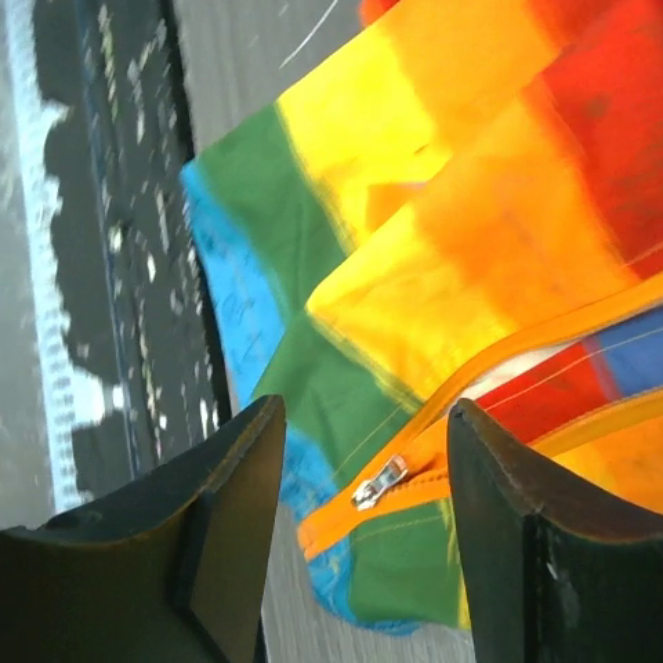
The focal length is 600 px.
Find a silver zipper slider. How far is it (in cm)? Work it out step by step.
Pixel: (375, 486)
Edges: (354, 506), (405, 461)
Size in the image = √((405 − 354)² + (506 − 461)²) = 68 px
Real size ≈ 3.0 cm
Distance from the camera = focal length × real size ÷ size in the image = 600 × 3.0 ÷ 68 = 26.5 cm
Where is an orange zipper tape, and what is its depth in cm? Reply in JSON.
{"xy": [334, 518], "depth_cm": 26.2}
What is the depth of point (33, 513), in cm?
36.6
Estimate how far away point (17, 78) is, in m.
0.398
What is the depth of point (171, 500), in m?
0.082
